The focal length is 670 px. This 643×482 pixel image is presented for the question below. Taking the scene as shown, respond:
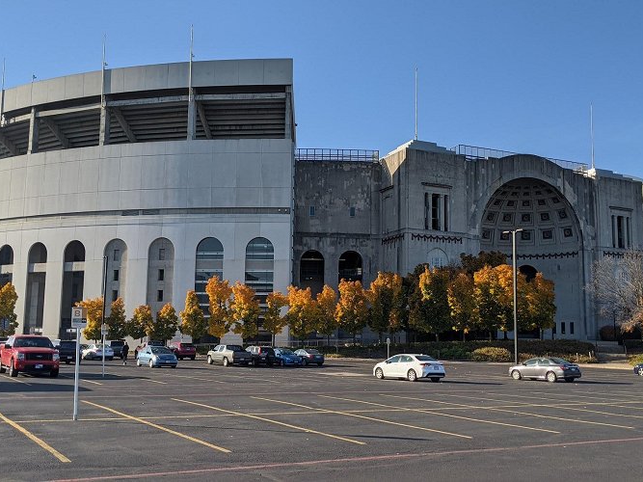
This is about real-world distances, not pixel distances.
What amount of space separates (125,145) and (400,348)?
36992mm

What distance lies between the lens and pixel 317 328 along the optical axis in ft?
198

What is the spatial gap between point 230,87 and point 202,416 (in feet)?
201

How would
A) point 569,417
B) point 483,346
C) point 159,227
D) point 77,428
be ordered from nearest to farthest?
1. point 77,428
2. point 569,417
3. point 483,346
4. point 159,227

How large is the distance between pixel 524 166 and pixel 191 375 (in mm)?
55125

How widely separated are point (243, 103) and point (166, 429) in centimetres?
6448

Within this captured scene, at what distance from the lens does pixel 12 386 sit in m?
24.9

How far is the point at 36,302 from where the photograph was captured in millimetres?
78251

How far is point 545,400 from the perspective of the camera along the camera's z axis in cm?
2310

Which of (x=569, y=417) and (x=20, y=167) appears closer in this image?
(x=569, y=417)

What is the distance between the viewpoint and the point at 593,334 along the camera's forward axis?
7774cm

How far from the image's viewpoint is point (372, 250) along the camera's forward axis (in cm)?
7881

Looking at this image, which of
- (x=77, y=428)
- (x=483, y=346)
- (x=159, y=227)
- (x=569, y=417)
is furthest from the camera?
(x=159, y=227)

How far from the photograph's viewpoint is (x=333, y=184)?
261ft

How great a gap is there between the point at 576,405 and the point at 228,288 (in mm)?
45095

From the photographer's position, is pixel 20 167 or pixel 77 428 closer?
pixel 77 428

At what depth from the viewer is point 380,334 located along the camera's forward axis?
62.3 m

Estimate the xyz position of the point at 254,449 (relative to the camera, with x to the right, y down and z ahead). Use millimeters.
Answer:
(-1214, 3810, 12177)

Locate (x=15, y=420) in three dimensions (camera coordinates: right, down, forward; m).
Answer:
(-7.06, 4.15, 15.36)

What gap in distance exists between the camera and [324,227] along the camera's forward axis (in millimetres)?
79257

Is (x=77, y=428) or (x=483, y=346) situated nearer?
(x=77, y=428)

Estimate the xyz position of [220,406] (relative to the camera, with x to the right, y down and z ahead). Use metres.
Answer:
(-2.96, 4.83, 19.47)

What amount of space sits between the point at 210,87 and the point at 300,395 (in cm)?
5522
